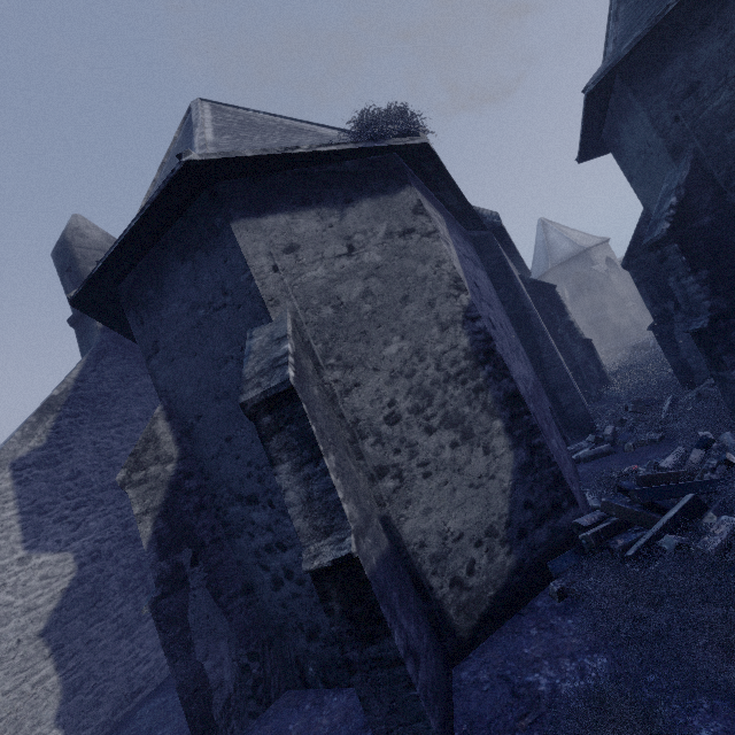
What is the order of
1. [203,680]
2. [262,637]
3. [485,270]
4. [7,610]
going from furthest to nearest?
[485,270] > [7,610] > [262,637] > [203,680]

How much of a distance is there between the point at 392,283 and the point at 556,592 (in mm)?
4832

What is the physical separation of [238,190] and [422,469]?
4.91m

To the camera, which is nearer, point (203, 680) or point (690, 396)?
point (203, 680)

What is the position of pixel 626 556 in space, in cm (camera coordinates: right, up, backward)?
(329, -240, -467)

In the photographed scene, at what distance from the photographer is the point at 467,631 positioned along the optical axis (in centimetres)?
484

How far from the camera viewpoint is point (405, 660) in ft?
11.7

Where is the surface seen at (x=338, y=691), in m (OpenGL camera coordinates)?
(-0.41, -4.59, -5.20)

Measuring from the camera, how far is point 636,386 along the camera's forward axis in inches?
490

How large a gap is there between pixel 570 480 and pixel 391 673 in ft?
14.3

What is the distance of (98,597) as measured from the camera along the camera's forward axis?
306 inches

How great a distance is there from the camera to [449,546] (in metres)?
5.06

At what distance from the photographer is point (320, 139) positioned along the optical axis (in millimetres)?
6578

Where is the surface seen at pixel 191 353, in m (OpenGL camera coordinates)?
(-2.86, 0.23, -5.97)

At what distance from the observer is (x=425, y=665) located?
3.93m

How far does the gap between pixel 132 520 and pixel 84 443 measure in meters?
2.19

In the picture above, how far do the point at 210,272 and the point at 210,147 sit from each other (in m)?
2.28

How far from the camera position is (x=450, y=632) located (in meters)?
4.77

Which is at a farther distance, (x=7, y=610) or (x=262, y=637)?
(x=7, y=610)

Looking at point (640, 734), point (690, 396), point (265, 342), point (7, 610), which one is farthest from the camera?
point (690, 396)

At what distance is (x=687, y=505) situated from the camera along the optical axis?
4.84 meters

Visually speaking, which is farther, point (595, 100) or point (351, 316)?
point (595, 100)

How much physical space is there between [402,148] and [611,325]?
92.6 feet
